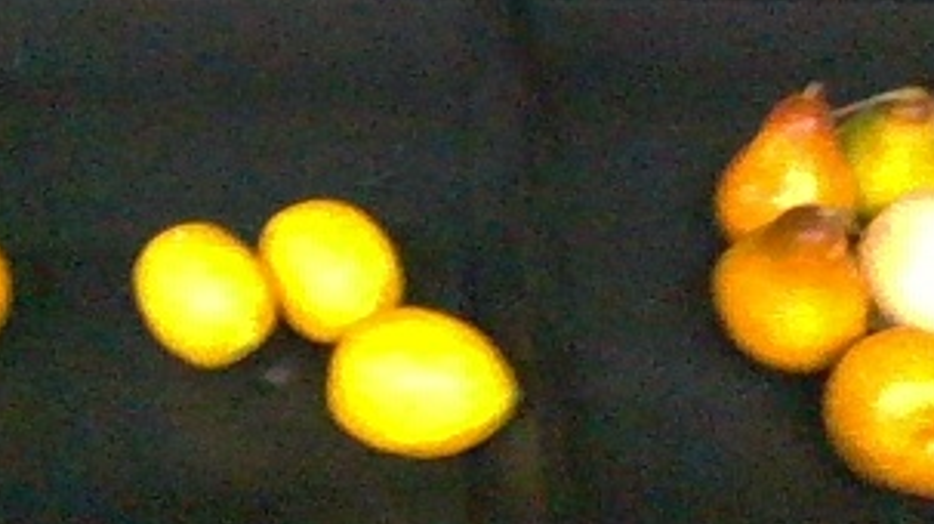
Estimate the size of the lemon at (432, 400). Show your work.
Physical size: about 8.0 cm
Edges: (356, 324), (478, 446)
Size in the image = sqrt((478 - 356)^2 + (446 - 324)^2) = 173 px
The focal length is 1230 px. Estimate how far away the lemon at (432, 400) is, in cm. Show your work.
Depth = focal length * physical size / size in the image = 1230 * 8.0 / 173 = 56.9 cm
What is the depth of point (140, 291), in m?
0.646
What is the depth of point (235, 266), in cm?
63.1
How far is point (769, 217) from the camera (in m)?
0.648
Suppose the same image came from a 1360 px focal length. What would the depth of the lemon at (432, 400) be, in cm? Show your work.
Depth = focal length * physical size / size in the image = 1360 * 8.0 / 173 = 62.9 cm
